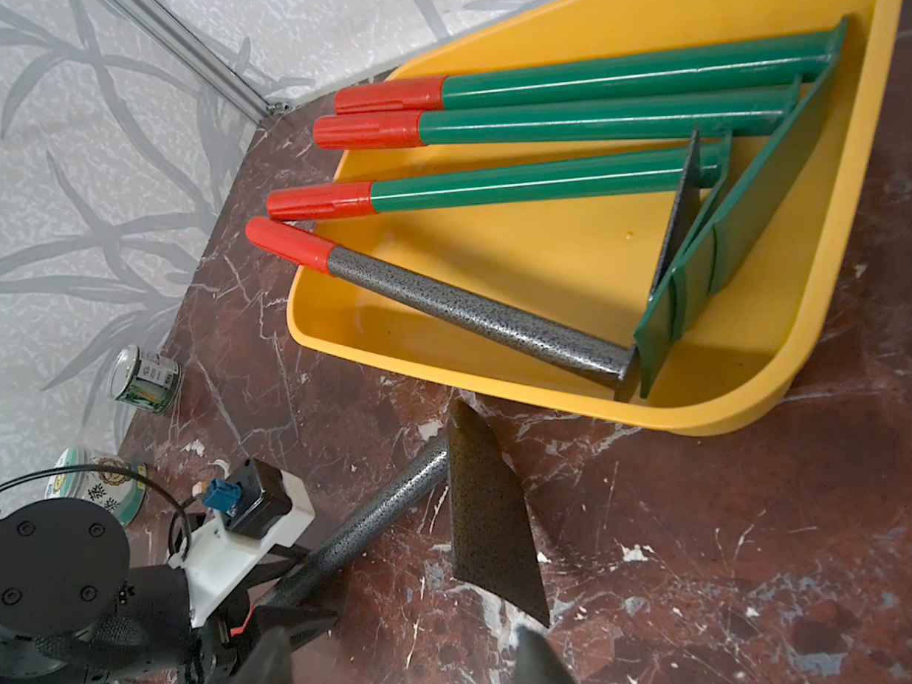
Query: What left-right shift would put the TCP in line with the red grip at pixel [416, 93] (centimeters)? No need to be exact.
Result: 1 centimeter to the right
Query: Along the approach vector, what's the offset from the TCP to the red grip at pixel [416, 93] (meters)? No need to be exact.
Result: 0.37 meters
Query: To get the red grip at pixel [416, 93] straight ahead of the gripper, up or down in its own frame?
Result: up
